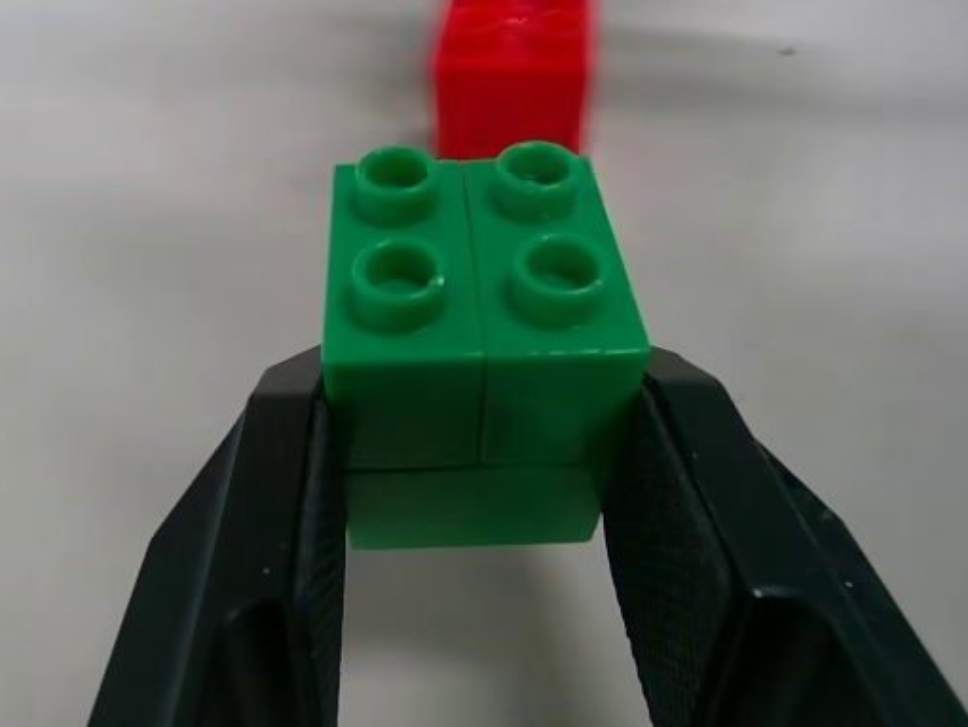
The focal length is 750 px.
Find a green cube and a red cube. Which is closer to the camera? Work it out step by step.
Green cube: at (490, 306), depth ≈ 7.9 cm
Red cube: at (511, 48), depth ≈ 14.1 cm
Depths: 7.9 < 14.1
Closer to the camera: green cube
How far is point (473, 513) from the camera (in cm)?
9.1
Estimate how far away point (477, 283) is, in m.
0.081
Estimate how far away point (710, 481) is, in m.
0.065
